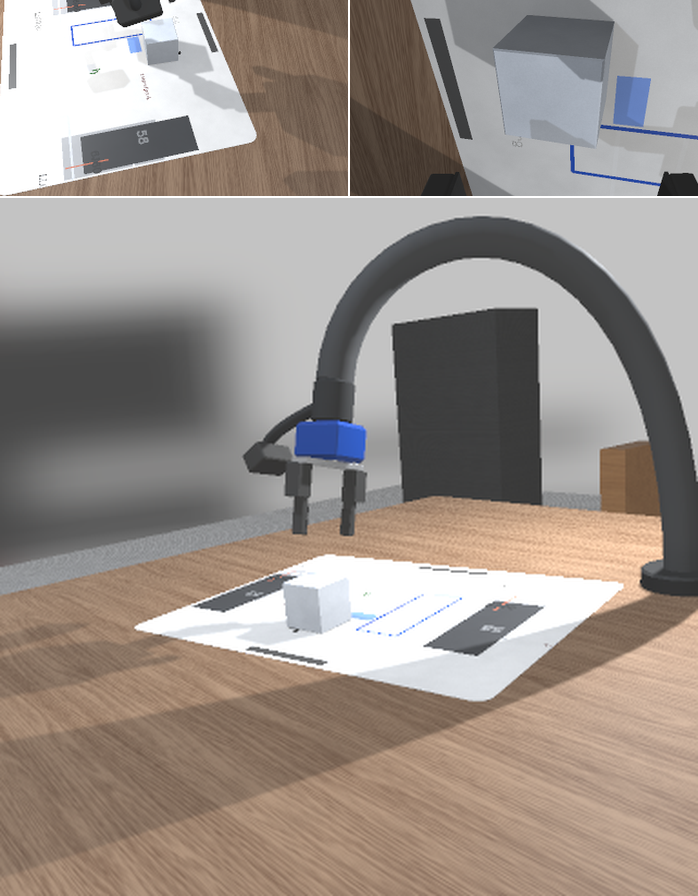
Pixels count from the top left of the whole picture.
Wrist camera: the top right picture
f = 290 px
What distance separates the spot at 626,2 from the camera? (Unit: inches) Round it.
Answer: That's 6 in.
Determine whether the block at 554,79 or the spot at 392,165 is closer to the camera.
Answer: The nearer one is the block at 554,79.
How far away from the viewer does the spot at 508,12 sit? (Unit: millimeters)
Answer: Looks like 177 mm.
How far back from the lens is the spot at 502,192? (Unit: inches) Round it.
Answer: 11 in from the camera.
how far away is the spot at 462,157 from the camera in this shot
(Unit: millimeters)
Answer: Approximately 265 mm.
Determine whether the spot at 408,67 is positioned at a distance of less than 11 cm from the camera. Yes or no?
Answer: No.
